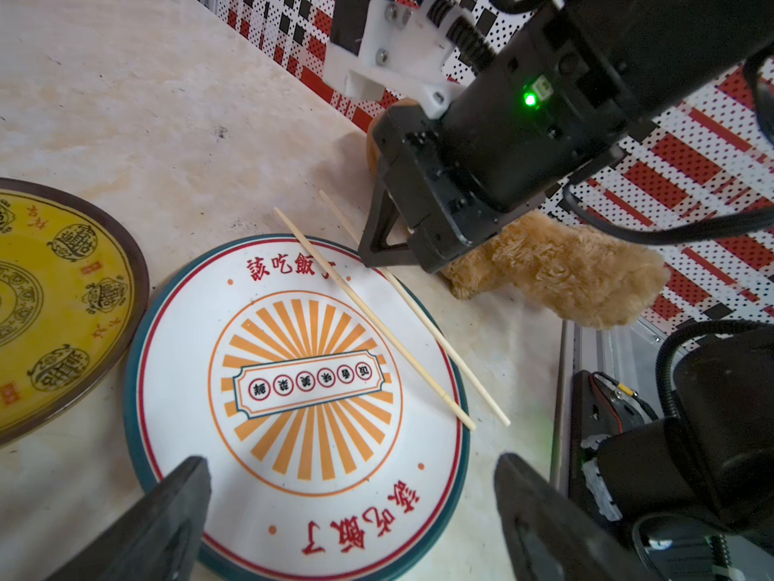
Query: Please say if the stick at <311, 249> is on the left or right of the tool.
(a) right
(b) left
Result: b
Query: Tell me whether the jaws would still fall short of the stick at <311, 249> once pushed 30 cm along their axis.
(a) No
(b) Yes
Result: a
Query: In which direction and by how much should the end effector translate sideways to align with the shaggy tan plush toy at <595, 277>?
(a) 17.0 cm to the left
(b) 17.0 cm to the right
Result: b
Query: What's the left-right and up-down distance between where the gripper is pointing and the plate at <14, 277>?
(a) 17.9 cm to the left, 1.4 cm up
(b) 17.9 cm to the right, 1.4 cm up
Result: a
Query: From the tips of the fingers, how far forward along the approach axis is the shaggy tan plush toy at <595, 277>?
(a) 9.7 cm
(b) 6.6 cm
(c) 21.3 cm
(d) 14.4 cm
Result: d
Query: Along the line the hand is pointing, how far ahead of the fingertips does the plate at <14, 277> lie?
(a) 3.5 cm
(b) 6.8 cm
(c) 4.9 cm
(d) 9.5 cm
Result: d
